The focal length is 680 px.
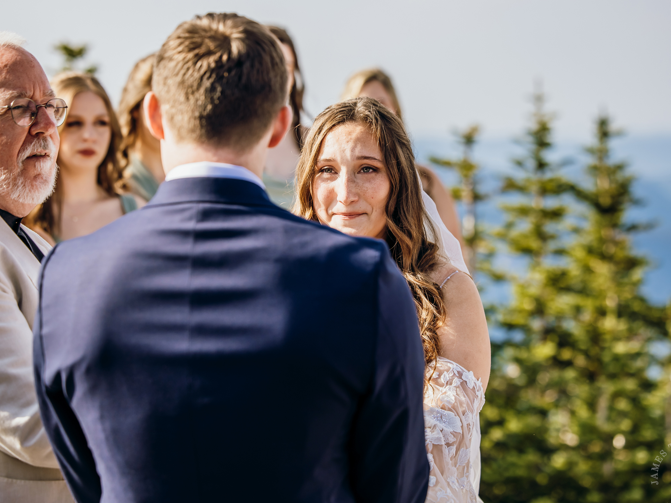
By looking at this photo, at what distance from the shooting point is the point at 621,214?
30.1m

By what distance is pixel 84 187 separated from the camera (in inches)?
168

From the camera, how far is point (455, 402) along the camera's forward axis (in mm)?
2361

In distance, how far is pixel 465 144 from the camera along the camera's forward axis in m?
30.3

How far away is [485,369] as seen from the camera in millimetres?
2526

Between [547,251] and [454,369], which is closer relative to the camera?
[454,369]

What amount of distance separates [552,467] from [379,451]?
78.9ft

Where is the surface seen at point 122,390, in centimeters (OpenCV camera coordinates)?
(-42, 27, 134)

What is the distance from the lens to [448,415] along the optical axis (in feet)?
7.68

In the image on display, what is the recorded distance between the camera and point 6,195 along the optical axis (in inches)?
83.4

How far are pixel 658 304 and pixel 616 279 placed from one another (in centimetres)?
226

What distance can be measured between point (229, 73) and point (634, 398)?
26.5 meters

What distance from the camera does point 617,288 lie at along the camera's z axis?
27.3 meters

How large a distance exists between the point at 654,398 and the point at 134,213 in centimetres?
2606

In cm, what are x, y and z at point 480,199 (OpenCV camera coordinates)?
(641, -229, 3025)

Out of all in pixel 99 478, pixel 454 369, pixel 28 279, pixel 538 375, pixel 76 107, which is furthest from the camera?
pixel 538 375

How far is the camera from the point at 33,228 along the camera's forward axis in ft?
13.1

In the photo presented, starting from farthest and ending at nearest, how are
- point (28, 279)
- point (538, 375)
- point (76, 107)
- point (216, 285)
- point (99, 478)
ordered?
point (538, 375) → point (76, 107) → point (28, 279) → point (99, 478) → point (216, 285)

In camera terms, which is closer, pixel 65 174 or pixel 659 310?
pixel 65 174

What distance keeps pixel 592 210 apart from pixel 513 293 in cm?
549

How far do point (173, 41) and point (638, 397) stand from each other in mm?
26484

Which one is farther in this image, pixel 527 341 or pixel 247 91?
pixel 527 341

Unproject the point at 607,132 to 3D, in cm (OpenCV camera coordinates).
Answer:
(1204, -527, 3042)
